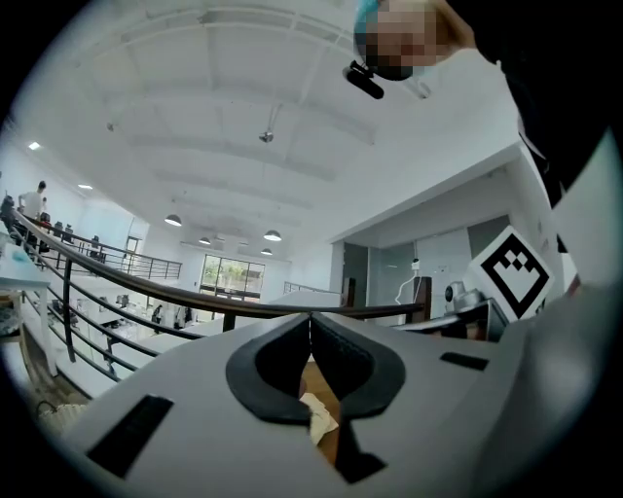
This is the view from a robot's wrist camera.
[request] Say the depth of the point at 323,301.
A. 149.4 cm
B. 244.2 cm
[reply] B.
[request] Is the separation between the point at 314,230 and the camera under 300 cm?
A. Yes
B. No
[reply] B.
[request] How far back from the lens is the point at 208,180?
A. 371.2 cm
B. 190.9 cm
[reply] A.
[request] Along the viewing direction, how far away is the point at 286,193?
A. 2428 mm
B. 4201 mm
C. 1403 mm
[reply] B.
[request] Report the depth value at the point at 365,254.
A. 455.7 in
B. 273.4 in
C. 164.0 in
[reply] C.
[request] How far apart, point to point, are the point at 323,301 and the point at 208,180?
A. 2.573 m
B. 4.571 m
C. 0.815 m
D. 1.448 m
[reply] B.
